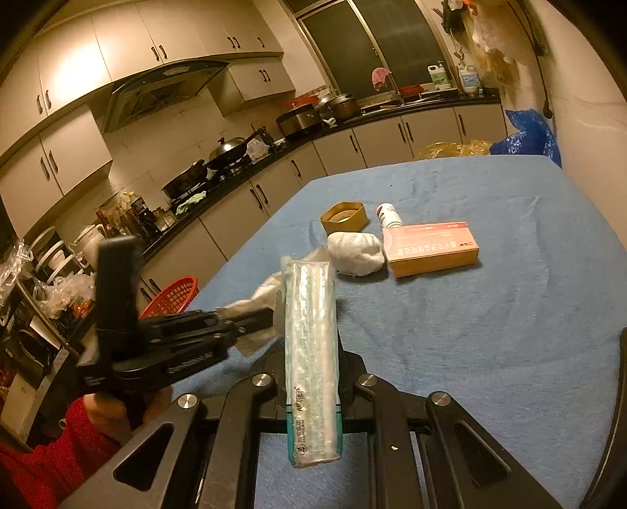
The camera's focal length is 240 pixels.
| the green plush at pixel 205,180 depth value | no green plush in this image |
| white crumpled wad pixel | 356,253 |
